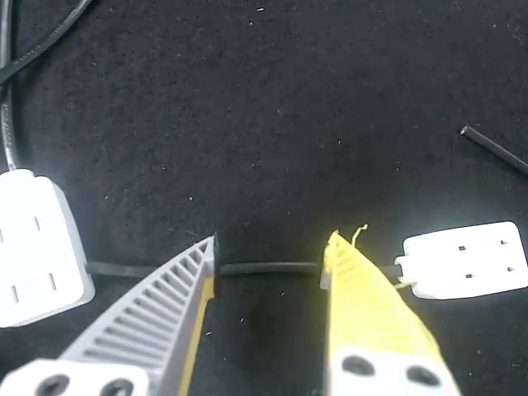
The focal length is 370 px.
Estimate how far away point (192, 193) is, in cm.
17.5
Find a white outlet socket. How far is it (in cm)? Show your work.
Pixel: (466, 261)
Edges: (456, 227), (466, 297)
Span in the image = √((466 − 456)² + (297 − 227)²) = 71 px
Actual span ≈ 3.0 cm
Distance = focal length × actual span ÷ span in the image = 370 × 3.0 ÷ 71 = 15.6 cm
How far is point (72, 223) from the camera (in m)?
0.15
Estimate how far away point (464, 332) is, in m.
0.17
